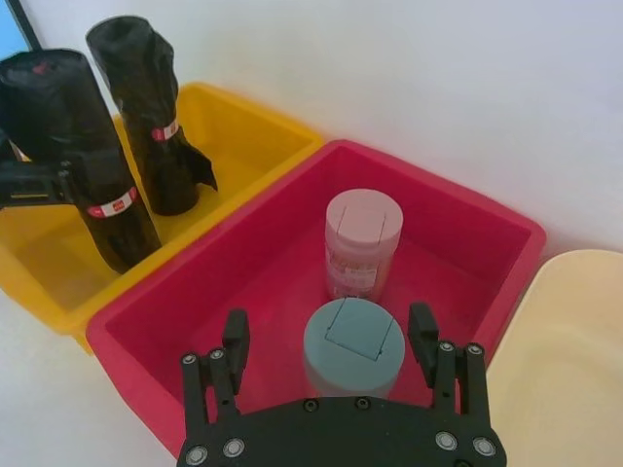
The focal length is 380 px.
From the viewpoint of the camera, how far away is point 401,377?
24.9 cm

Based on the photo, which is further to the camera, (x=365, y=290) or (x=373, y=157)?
(x=373, y=157)

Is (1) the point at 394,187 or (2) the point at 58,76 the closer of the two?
(2) the point at 58,76

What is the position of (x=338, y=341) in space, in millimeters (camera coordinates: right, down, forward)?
(12, 52, 184)

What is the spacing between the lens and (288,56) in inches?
12.95

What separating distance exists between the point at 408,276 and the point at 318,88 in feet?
0.580

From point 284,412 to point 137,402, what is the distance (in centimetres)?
10.4

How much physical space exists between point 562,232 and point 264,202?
209mm

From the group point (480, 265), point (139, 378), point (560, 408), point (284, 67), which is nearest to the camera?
point (139, 378)

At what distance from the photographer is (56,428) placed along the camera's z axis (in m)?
0.235

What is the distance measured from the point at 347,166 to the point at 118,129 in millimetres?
199

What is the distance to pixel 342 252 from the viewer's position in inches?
9.59

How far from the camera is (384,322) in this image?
7.54 inches

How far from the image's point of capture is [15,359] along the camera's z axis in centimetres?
26.2

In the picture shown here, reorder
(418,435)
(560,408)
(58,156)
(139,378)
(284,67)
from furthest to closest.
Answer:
(284,67) → (560,408) → (58,156) → (139,378) → (418,435)

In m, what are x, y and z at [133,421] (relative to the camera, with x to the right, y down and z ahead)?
(-0.112, 0.117, 0.236)

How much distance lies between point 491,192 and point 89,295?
31.6 cm

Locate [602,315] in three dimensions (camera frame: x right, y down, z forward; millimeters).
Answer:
(195, 56, 256)

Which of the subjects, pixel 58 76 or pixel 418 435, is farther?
pixel 58 76

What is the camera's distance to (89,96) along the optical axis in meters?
0.212

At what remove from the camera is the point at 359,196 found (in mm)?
257

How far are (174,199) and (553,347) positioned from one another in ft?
1.055

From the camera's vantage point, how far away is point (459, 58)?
0.798 feet
